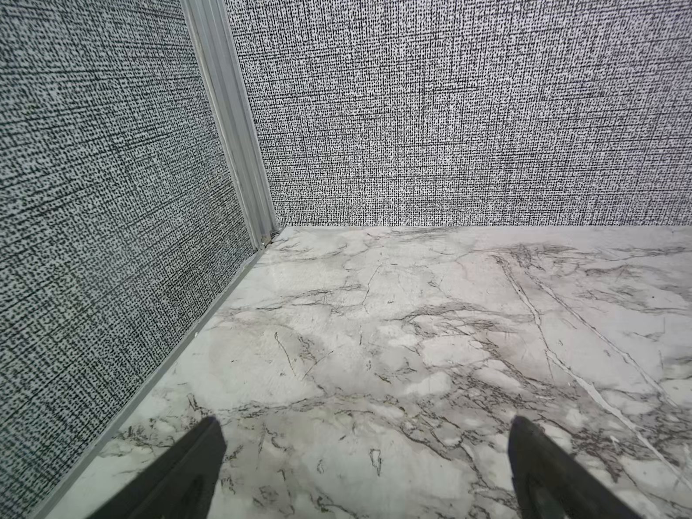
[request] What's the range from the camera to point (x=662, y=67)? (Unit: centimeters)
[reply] 35.1 centimeters or so.
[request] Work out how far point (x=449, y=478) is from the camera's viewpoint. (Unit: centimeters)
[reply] Somewhere near 18.2 centimeters.
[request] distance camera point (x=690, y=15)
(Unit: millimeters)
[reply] Roughly 325 millimeters.
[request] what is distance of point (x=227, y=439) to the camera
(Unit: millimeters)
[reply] Approximately 225 millimeters.
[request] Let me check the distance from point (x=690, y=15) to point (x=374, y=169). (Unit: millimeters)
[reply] roughly 408 millimeters
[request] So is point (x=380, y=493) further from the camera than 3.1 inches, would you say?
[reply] Yes
